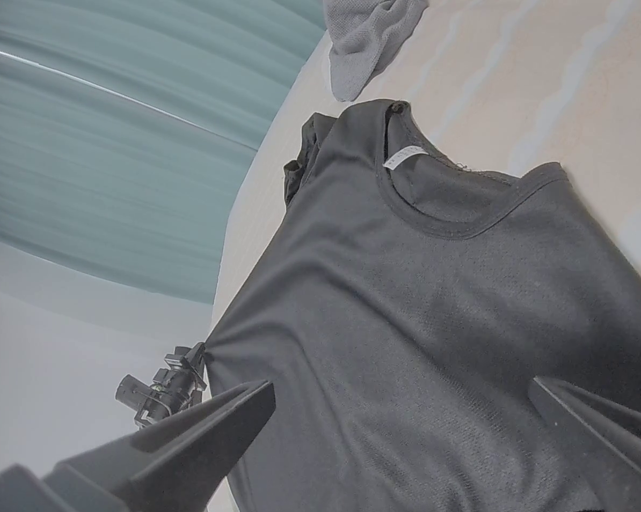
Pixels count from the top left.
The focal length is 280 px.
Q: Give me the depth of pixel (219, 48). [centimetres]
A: 124.3 cm.
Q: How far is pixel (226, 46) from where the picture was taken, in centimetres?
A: 123.8 cm.
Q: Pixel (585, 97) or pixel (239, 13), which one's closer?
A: Pixel (585, 97).
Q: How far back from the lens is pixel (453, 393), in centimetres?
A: 11.3 cm.
